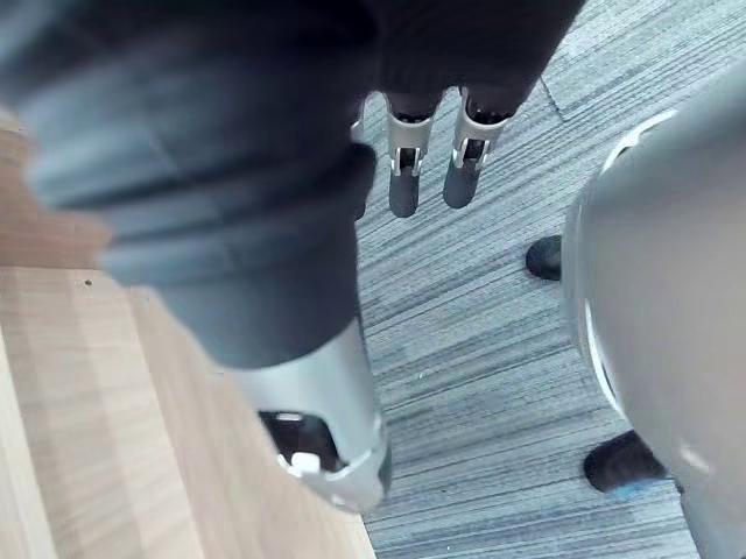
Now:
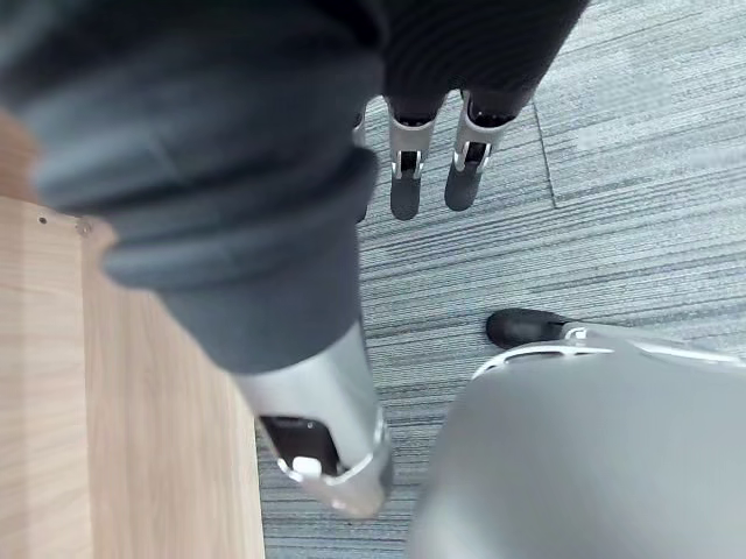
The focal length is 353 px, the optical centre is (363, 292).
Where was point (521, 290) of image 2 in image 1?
[551, 215]
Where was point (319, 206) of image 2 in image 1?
on the gripper
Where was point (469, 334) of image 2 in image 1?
[510, 274]
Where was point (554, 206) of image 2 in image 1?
[562, 120]
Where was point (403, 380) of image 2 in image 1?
[456, 338]
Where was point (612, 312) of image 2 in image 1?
hidden
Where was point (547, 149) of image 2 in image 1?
hidden
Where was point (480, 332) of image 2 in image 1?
[522, 269]
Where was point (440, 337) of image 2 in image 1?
[481, 286]
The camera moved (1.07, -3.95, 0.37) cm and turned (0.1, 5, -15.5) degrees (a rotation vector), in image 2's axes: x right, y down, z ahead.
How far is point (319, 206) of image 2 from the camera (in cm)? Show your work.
Match in image 1: it moves with the camera, so can't triangulate
Depth ~ 5.2 cm
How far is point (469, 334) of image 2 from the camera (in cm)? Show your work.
Match in image 1: (510, 274)
Lens distortion: small
Without the rotation = (510, 274) rotated by (-0.1, -5, 15.5) degrees = (475, 310)
Disparity in y = 310 - 334 = -24 px
Pixels from centre = 310 - 292 = 18 px
Depth = (focal length * move down - pixels from centre * move ahead) / disparity = (353 * (-3.95) - 18 * 0.37) / (-24) = (-1394.35 - 6.66) / (-24) = -1401.01 / (-24) = 58.4 cm
